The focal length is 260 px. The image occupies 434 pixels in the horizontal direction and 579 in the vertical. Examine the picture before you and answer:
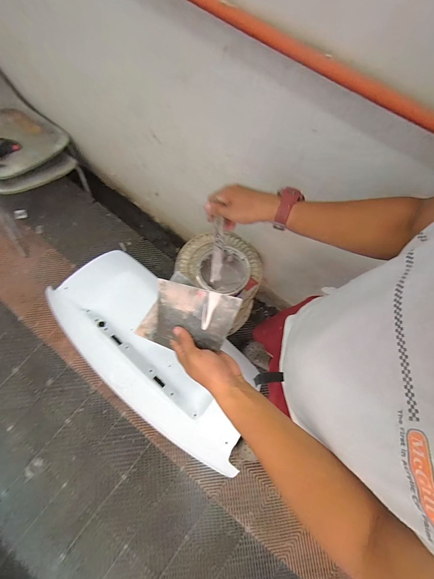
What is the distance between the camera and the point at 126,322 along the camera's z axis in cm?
102.6

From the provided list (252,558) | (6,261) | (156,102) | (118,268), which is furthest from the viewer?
(6,261)

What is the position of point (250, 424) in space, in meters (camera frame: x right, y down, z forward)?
(0.048, 0.191, 0.363)

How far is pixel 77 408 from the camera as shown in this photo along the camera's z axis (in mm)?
1328

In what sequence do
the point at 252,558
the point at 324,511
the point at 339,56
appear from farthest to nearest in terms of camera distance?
the point at 252,558
the point at 339,56
the point at 324,511

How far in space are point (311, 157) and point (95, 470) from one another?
1.58m

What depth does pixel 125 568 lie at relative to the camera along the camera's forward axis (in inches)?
45.14

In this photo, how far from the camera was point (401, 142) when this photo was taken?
1.220 feet

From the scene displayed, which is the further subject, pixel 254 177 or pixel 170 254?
pixel 170 254

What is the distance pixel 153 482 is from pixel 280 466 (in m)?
1.23

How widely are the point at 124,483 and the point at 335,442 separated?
4.344ft

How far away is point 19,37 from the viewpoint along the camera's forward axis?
81.7cm

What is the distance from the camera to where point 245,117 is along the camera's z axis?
528 mm

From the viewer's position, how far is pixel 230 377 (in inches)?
15.62

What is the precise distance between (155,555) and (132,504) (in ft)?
0.77

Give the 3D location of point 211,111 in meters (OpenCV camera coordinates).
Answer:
(-0.012, -0.393, 0.565)

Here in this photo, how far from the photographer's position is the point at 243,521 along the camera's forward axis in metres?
1.21

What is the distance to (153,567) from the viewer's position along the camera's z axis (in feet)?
3.79

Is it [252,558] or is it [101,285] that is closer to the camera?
[101,285]

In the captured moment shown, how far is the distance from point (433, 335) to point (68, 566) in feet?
5.61

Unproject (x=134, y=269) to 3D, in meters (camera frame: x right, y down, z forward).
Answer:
(-0.338, -0.082, 1.048)

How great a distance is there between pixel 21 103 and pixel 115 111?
930 millimetres

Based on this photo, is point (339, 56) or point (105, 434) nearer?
point (339, 56)
